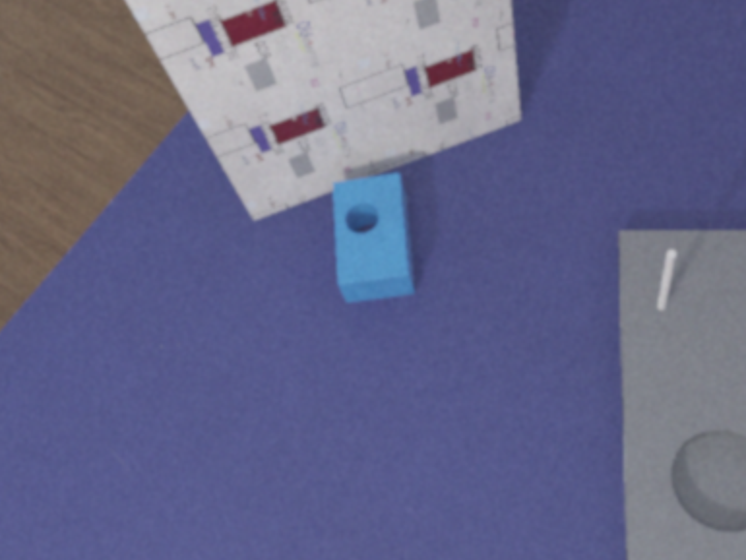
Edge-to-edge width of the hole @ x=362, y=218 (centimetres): 2.0 centimeters
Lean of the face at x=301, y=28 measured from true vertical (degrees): 0°
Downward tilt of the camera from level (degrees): 64°
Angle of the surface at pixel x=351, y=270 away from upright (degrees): 89°
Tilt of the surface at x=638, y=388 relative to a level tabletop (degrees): 0°
